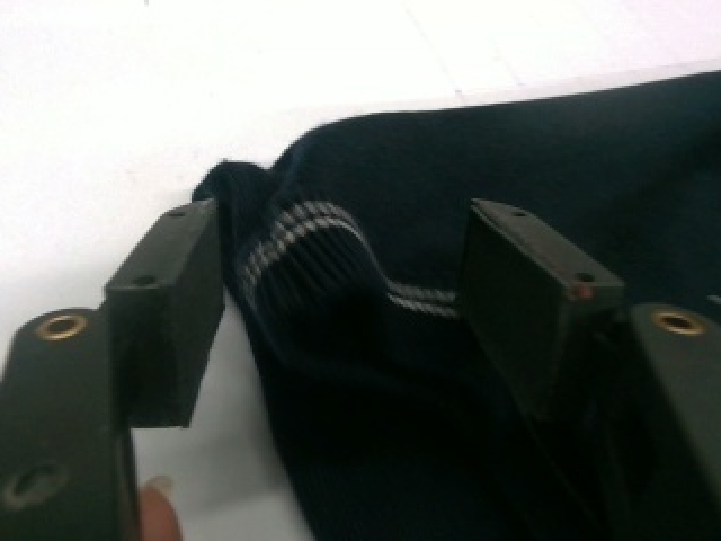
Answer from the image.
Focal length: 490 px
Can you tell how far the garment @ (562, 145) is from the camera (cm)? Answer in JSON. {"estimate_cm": 18.3}
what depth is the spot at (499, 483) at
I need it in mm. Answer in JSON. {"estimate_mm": 119}
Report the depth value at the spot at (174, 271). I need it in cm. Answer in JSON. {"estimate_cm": 7.7}
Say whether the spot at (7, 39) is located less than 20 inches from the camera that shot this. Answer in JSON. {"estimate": true}
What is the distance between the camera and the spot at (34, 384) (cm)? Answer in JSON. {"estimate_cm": 5.9}
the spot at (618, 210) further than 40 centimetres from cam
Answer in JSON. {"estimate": false}
